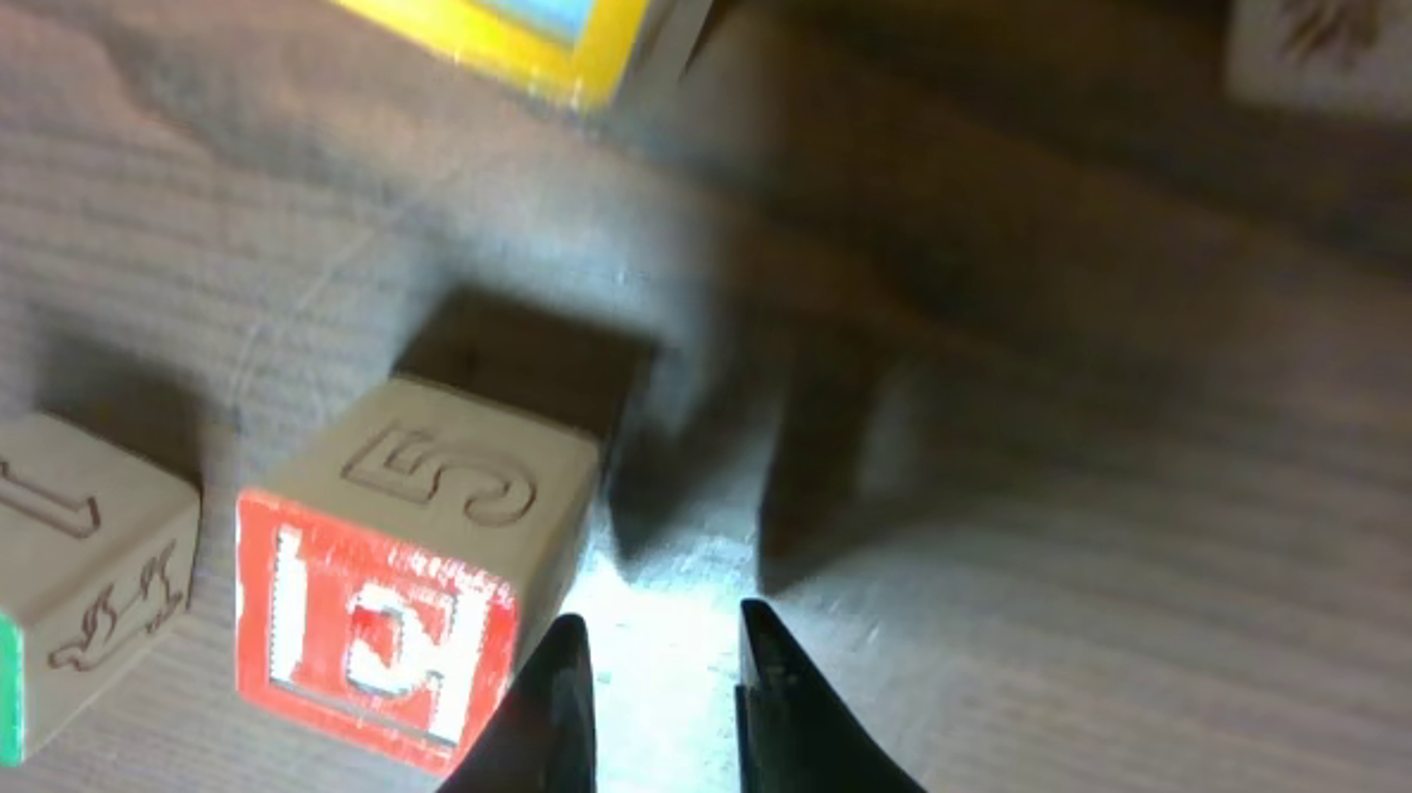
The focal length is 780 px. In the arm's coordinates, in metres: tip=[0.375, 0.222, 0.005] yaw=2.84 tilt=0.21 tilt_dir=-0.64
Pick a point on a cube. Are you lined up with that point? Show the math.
Cube: pixel (44, 527)
Spot straight below the gripper: (661, 607)
Offset right in the picture ≈ -0.079 m
Offset up in the picture ≈ 0.014 m
Picture right, in the arm's axes = (cos(yaw), sin(yaw)) = (cos(2.84), sin(2.84)) = (-0.955, 0.297)
Picture up, in the arm's axes = (-sin(yaw), cos(yaw)) = (-0.297, -0.955)
Move = offset right × picture right + offset up × picture up = -0.079 × (-0.955, 0.297) + 0.014 × (-0.297, -0.955) = (0.071, -0.037) m
Target = tip + move = (0.375, 0.222) + (0.071, -0.037) = (0.446, 0.185) m
Length of the move = √(0.071² + (-0.037)²) = 0.080 m
Lined up (within 0.02 m)? 0.080 ≥ 0.02, so no
